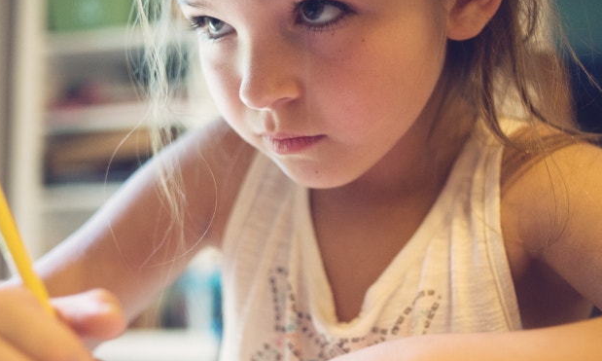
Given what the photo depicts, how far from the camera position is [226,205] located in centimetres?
74

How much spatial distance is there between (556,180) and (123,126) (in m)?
1.34

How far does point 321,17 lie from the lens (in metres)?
0.48

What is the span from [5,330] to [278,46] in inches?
10.1

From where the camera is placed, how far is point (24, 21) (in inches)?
68.3

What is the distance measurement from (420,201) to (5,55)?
142 cm

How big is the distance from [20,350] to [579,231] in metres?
0.39

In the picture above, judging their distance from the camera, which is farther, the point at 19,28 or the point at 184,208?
the point at 19,28

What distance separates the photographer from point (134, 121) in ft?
5.62

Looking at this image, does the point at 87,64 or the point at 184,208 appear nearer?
the point at 184,208

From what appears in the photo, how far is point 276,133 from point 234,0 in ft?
0.35

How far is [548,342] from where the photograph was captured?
37 centimetres

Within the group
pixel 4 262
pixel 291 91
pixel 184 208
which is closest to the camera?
pixel 291 91

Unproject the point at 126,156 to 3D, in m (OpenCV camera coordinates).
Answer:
(-0.42, -0.06, 1.70)

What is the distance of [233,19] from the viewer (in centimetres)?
47

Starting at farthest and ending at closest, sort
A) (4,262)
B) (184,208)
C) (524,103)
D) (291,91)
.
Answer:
(4,262), (184,208), (524,103), (291,91)

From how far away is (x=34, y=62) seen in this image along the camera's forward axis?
1746 mm

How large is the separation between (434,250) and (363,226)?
3.2 inches

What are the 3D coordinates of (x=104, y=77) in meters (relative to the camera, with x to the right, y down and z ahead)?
(-0.53, -0.28, 1.88)

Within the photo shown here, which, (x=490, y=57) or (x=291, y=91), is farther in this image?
(x=490, y=57)

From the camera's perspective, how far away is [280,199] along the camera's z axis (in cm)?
71

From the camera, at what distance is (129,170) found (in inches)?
67.8

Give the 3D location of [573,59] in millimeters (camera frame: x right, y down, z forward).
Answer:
(241, -107, 625)
